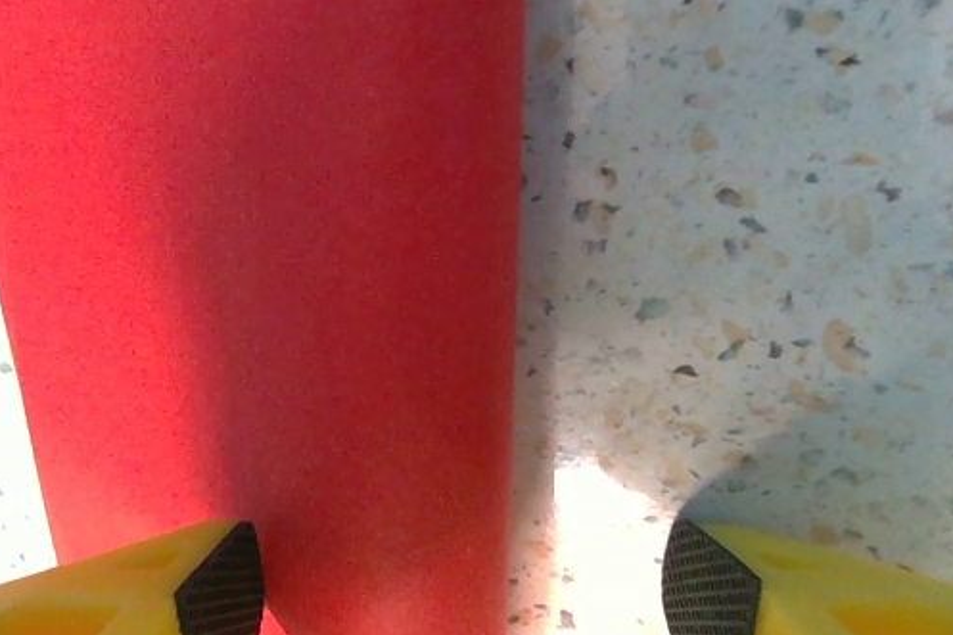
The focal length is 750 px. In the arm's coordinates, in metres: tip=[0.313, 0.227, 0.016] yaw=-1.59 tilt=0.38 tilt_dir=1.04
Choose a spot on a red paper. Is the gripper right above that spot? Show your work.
Red paper: at (234, 31)
Spot straight below the gripper: (482, 534)
Gap right in the picture ≈ -0.030 m
Gap up in the picture ≈ 0.063 m
Picture right, in the arm's axes = (cos(yaw), sin(yaw)) = (cos(-1.59), sin(-1.59)) = (-0.019, -1.000)
Picture up, in the arm's axes = (-sin(yaw), cos(yaw)) = (1.000, -0.019)
Move = gap right × picture right + gap up × picture up = -0.030 × (-0.019, -1.000) + 0.063 × (1.000, -0.019) = (0.064, 0.029) m
Target = tip + move = (0.313, 0.227) + (0.064, 0.029) = (0.377, 0.256) m
Length of the move = √(0.064² + 0.029²) = 0.070 m
Lined up (within 0.02 m)? 0.070 ≥ 0.02, so no
